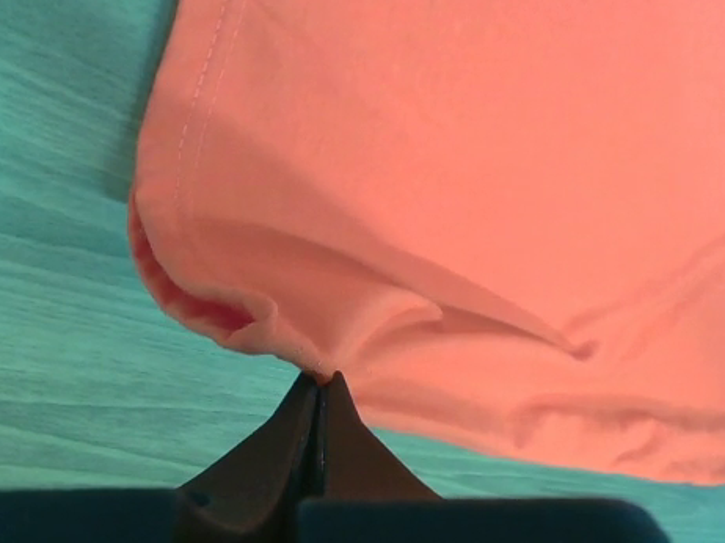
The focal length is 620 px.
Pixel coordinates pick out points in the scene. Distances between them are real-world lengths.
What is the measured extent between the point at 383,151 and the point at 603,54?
3.72 inches

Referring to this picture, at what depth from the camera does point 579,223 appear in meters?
0.275

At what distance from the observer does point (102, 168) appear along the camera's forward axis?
185 mm

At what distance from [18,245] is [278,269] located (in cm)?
8.3

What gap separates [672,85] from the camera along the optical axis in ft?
0.850

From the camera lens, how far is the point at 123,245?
0.198 metres

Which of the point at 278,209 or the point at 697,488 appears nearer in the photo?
the point at 278,209

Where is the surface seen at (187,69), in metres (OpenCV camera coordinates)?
(-0.051, -0.059, 0.181)

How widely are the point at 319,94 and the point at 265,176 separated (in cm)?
3.2

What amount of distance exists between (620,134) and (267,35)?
0.155 m

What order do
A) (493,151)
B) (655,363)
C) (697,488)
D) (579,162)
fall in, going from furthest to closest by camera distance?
1. (697,488)
2. (655,363)
3. (579,162)
4. (493,151)

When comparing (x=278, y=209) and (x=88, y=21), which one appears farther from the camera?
(x=278, y=209)

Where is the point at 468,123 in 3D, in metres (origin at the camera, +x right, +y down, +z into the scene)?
(0.039, -0.054, 0.229)

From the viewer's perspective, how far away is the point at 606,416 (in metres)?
0.351

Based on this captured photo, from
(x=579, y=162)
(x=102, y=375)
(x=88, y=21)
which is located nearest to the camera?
(x=88, y=21)

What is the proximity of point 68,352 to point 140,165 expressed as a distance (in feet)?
0.236

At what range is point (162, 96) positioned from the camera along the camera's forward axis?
18.2cm

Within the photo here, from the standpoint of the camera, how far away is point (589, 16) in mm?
228

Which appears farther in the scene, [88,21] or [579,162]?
[579,162]

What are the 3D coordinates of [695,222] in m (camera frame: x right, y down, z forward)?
(0.165, -0.024, 0.307)

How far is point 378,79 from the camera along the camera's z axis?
20.7cm

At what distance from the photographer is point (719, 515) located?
1.687ft

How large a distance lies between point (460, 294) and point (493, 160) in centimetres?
5.9
